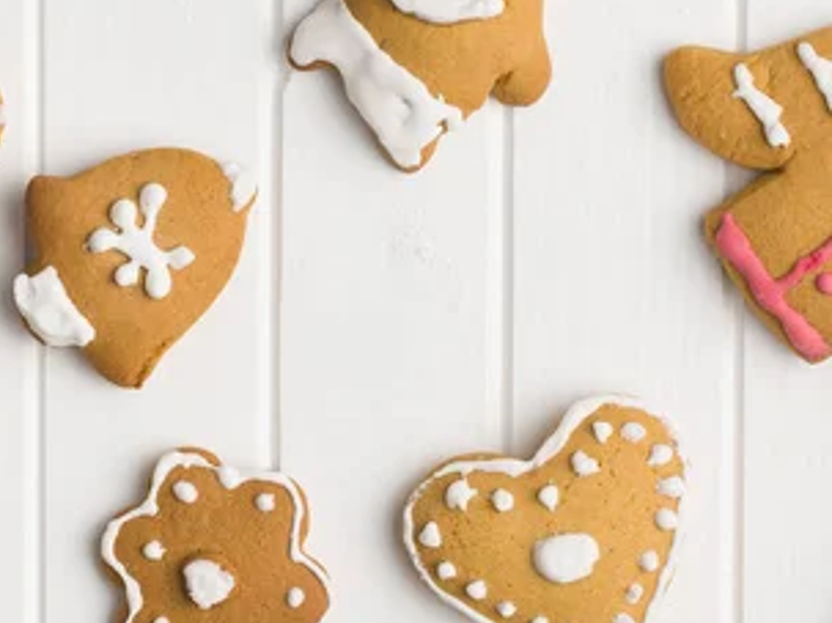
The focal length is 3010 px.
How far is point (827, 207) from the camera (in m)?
0.65
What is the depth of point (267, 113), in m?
0.66
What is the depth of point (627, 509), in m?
0.65
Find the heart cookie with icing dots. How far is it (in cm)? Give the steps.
Position in the image: (558, 533)
Edge pixels: (429, 585), (685, 484)
Apparent size = √((685 - 429)² + (585 - 484)²) = 275 px
Real size ≈ 5.9 cm
Depth = focal length × real size / apparent size = 3010 × 5.9 / 275 = 64.6 cm
